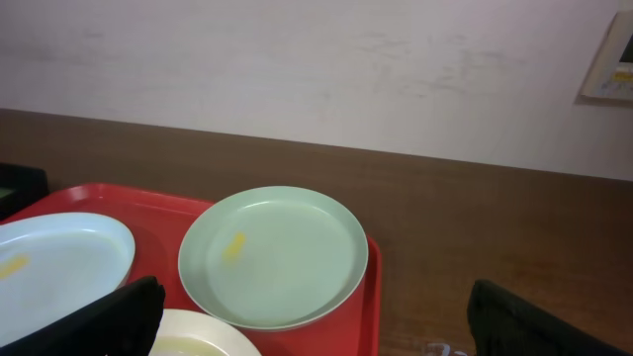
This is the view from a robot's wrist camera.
Prompt: Is the red tray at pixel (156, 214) to your left, gripper-wise?
Response: Yes

Prompt: Still short of the red tray after the jaws advance 400 mm straight ahead?
Response: No

